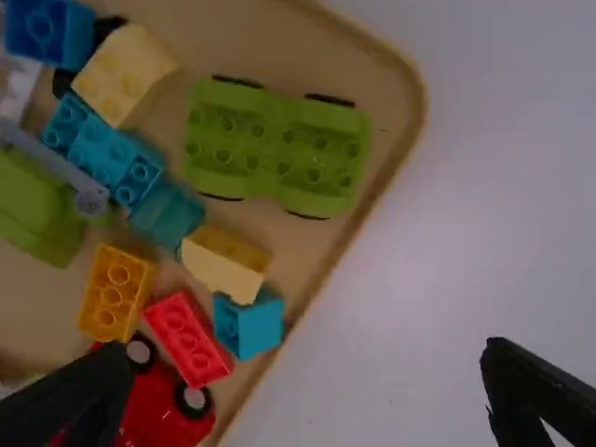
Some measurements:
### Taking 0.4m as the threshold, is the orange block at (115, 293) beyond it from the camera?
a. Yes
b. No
b.

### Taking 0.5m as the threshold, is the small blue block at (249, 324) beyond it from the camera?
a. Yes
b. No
b.

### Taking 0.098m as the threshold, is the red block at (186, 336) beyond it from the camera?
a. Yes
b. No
a.

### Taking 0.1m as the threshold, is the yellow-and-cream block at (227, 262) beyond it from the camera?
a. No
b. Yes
b.

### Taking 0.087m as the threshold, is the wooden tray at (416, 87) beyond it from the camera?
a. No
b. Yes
b.

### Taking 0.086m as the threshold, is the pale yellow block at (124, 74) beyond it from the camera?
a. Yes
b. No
a.

